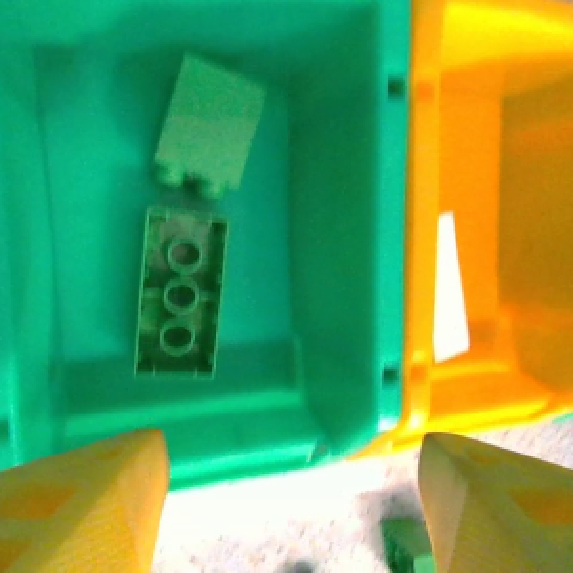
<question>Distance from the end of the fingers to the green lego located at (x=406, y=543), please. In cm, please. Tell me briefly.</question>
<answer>18 centimetres, roughly.</answer>
